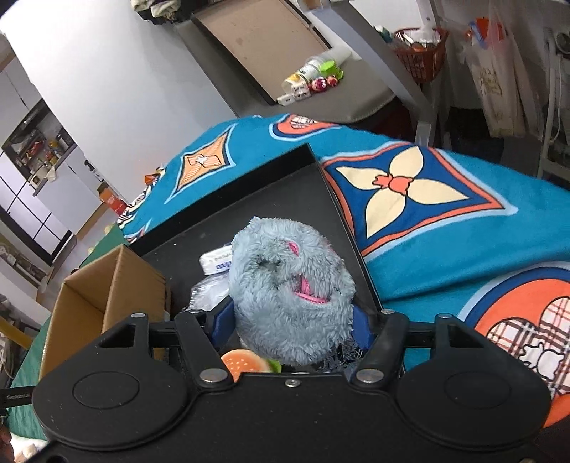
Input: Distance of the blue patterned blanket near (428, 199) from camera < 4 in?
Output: Nope
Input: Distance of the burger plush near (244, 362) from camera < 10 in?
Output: Yep
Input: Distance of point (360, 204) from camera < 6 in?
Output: Nope
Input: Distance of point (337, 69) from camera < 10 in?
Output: Nope
